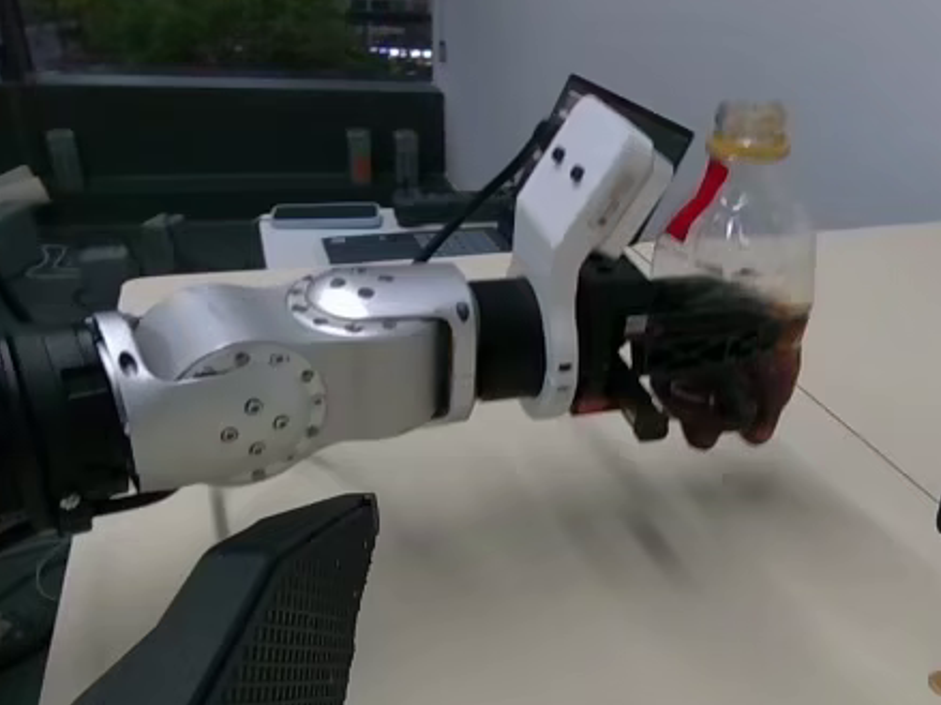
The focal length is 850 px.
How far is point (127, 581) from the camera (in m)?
0.332
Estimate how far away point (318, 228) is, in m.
1.060
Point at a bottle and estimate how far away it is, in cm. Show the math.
Location: (749, 247)
Edge pixels: (654, 271), (812, 278)
Span in the image = √((812 − 654)² + (278 − 271)²) = 158 px
Real span ≈ 6.9 cm
Depth = focal length × real span ÷ span in the image = 850 × 6.9 ÷ 158 = 37.1 cm
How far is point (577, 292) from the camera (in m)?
0.328
